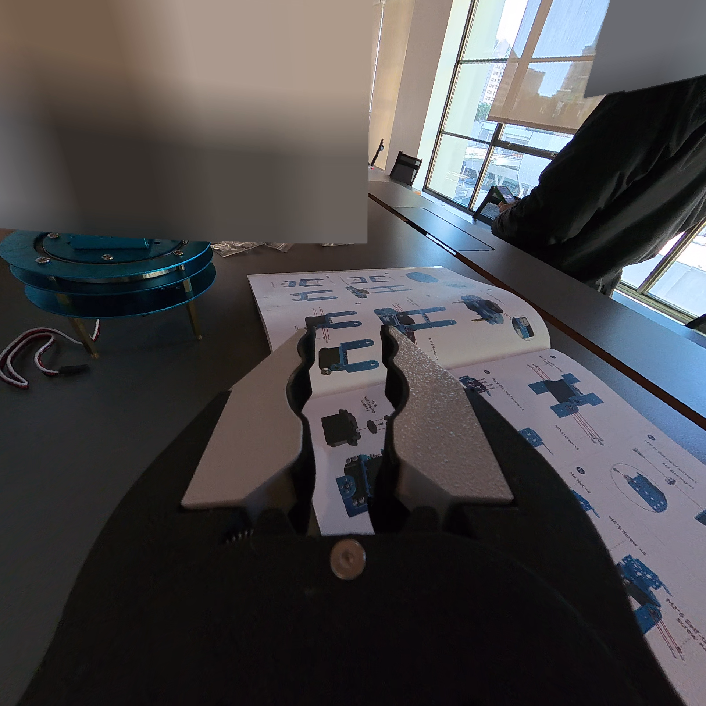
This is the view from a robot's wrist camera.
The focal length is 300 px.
Q1. So how far away from us is point (538, 54) in this picture? No need to be exact.
A1. 3.21 m.

Q2. So how far away from us is the dark table at (134, 401) in this picture? No need to be exact.
A2. 0.20 m.

Q3. So how far away from us is point (207, 469) in this picture? No need to be exact.
A3. 0.07 m.

Q4. So how far away from us is point (647, 274) in this picture? No need to be exact.
A4. 2.68 m.

Q5. So how far away from us is point (162, 460) in this picture? No need to be exact.
A5. 0.07 m.

Q6. So how far away from us is point (261, 477) in this picture? No need to be exact.
A6. 0.07 m.

Q7. Which of point (690, 610) and point (234, 476) is at the greater distance from the camera?
A7. Point (690, 610).

Q8. distance point (690, 610) and the dark table at (134, 401)
No need to be exact.
A8. 0.33 m.

